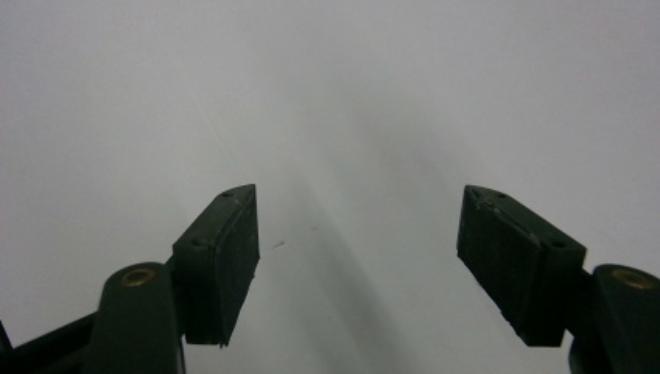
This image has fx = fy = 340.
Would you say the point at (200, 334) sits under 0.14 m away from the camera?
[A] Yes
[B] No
A
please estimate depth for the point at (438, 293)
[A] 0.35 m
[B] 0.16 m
B
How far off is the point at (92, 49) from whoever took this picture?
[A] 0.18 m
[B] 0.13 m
A
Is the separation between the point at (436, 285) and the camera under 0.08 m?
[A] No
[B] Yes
A
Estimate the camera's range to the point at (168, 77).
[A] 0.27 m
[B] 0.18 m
B
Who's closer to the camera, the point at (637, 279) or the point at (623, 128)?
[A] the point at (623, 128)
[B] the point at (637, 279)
B
